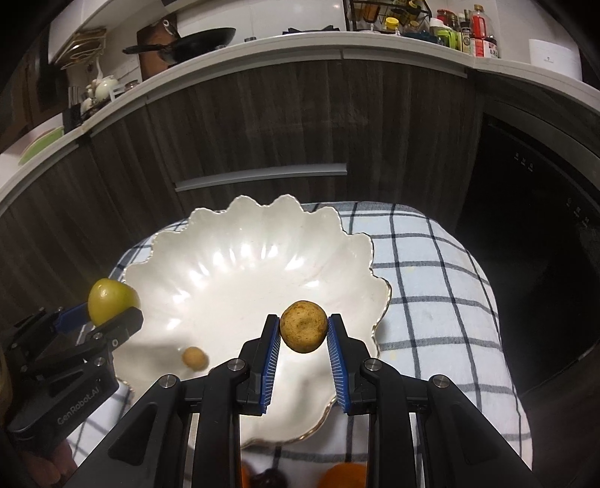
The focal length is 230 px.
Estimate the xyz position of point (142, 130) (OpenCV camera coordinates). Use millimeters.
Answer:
(-516, -413, 524)

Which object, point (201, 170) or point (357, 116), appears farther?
point (201, 170)

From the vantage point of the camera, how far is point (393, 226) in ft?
1.036

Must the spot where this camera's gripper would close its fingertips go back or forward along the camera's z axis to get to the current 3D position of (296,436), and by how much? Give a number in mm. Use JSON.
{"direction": "back", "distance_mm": 27}

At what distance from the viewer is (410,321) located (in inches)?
8.37

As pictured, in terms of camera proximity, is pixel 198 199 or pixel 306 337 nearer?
pixel 306 337

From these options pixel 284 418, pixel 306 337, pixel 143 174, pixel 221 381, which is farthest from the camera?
pixel 143 174

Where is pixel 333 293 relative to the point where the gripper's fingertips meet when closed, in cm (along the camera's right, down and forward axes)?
(3.0, -0.2, 10.3)

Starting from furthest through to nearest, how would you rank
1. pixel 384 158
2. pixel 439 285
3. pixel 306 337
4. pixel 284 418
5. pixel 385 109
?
pixel 384 158
pixel 385 109
pixel 439 285
pixel 284 418
pixel 306 337

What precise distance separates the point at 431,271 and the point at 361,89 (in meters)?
0.478

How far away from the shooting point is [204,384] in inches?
2.40

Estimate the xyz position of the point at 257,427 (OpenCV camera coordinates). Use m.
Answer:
(-0.033, 0.122, 0.134)

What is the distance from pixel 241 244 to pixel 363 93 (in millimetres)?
485

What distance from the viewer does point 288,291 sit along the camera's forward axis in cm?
25.6

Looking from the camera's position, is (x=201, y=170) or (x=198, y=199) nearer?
(x=201, y=170)

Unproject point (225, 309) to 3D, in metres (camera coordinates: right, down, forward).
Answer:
(-0.087, 0.057, 0.247)

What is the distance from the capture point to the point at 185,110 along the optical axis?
0.499 meters

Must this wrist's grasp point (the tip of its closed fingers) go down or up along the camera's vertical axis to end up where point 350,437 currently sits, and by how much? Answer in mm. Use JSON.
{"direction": "down", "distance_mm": 109}

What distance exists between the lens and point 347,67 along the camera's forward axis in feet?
1.350

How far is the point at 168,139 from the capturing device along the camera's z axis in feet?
1.835

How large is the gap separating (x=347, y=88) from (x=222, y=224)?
1.520ft

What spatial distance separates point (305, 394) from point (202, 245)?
0.220 meters

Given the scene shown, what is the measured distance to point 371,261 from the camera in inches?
7.95

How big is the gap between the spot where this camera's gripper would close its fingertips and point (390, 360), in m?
0.115

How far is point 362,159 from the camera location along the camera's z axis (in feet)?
1.944

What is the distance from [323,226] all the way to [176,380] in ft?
0.725

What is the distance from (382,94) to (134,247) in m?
0.657
